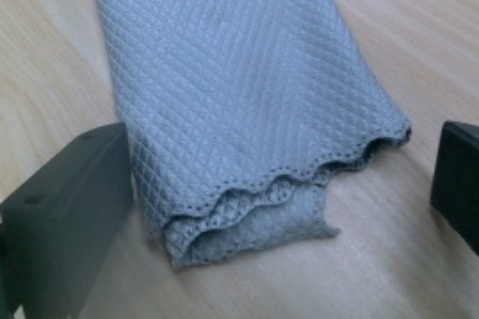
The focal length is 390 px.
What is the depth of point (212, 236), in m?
0.092
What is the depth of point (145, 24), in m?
0.120
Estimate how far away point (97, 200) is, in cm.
7.1
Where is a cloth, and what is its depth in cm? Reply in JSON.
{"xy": [227, 59], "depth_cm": 11.2}
